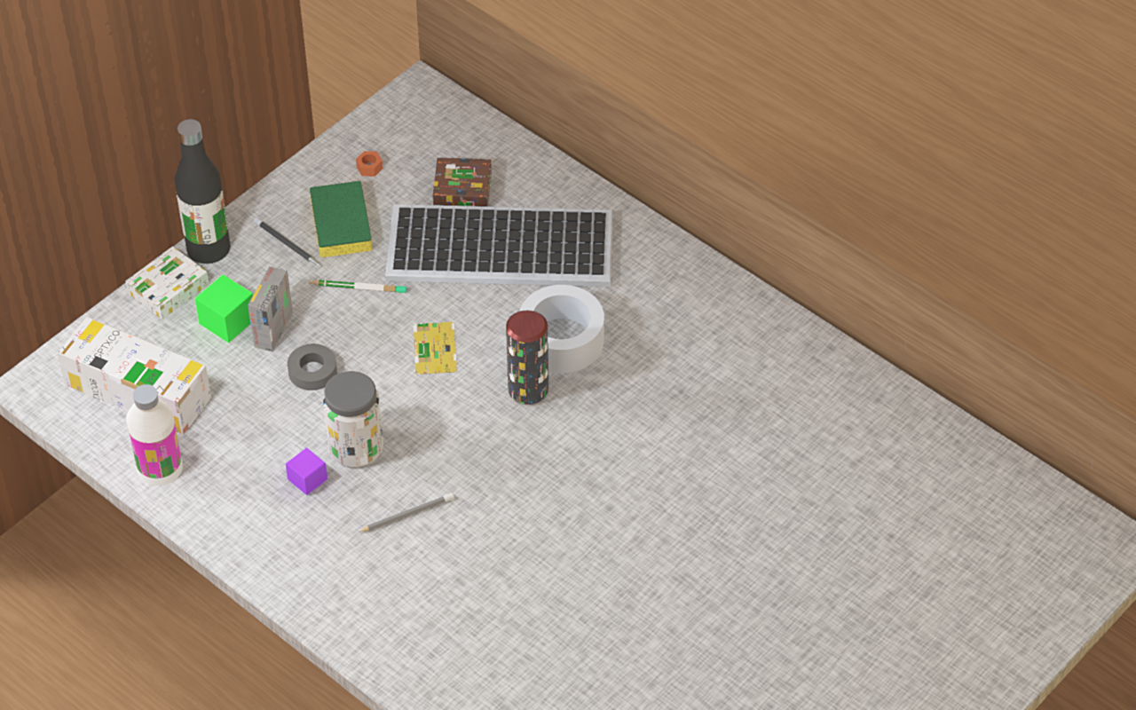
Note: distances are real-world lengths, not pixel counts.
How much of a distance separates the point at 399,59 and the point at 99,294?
100.0 centimetres

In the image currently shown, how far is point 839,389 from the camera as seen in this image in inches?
136.34

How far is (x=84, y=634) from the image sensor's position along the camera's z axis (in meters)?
4.036

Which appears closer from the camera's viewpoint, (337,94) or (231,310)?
(231,310)

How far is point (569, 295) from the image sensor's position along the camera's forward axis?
3.503 m

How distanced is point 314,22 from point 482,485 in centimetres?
173.9

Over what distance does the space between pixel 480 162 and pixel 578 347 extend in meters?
0.373

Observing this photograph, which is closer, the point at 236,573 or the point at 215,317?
the point at 236,573

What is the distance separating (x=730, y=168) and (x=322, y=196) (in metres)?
0.563

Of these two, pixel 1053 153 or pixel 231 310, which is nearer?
pixel 231 310

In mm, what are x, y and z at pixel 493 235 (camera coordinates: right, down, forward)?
(-100, -161, 3617)

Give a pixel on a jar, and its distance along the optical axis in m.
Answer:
(352,419), 3.307 m

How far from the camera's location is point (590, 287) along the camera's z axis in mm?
3576

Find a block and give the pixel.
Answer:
(306, 471)

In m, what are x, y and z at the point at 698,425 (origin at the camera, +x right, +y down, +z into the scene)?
(0.167, 0.090, 3.426)

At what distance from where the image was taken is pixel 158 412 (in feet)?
10.772

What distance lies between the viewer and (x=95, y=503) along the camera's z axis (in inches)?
165.01

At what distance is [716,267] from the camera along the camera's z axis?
359.7 centimetres

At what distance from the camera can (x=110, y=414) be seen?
3.440 meters
